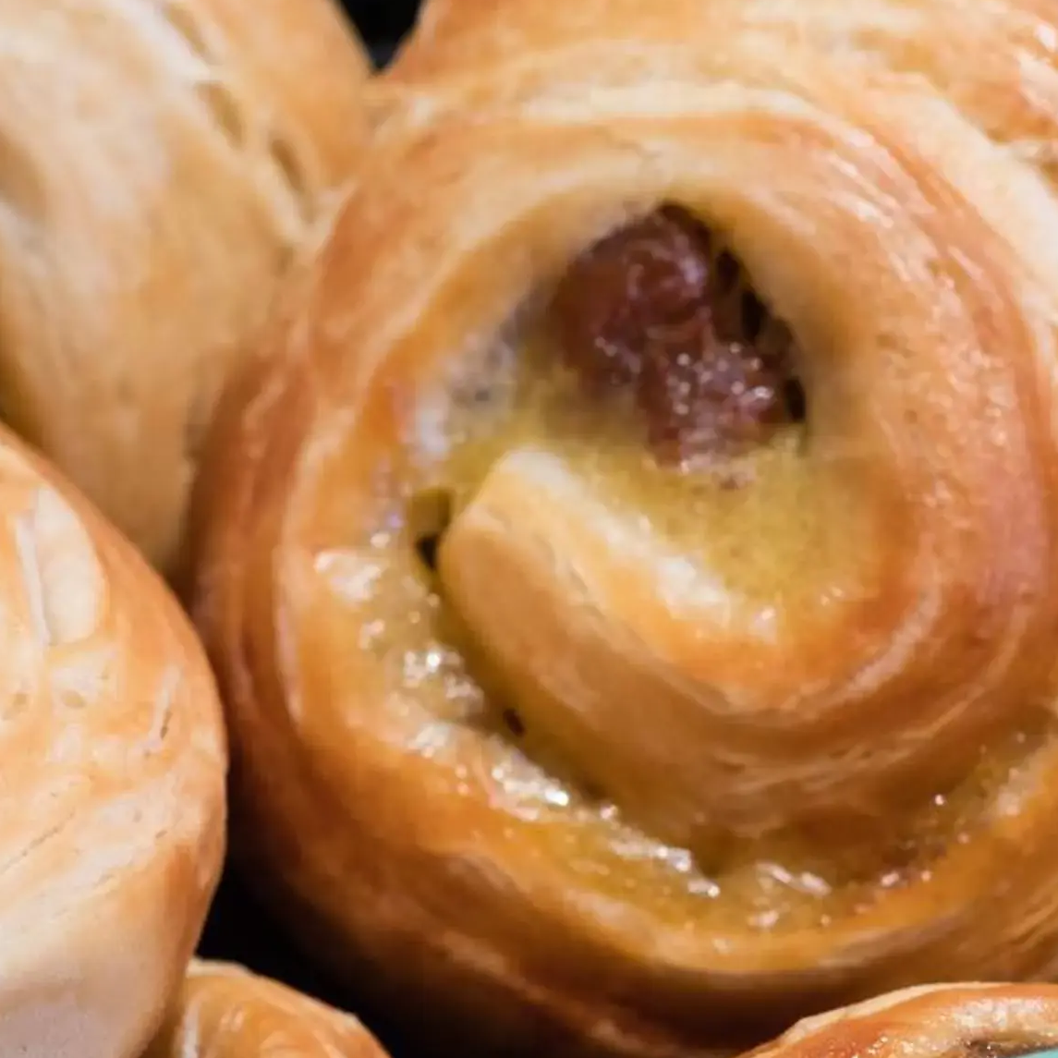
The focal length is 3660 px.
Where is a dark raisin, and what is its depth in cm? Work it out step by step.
Position in the image: (676, 340)
Edges: (590, 249), (765, 434)
Apparent size = √((765 - 590)² + (434 - 249)²) = 255 px
Physical size ≈ 1.9 cm
Distance = focal length × physical size / apparent size = 3660 × 1.9 / 255 = 27.3 cm
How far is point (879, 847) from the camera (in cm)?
27.8
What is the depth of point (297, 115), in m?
0.30
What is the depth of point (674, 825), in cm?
28.0
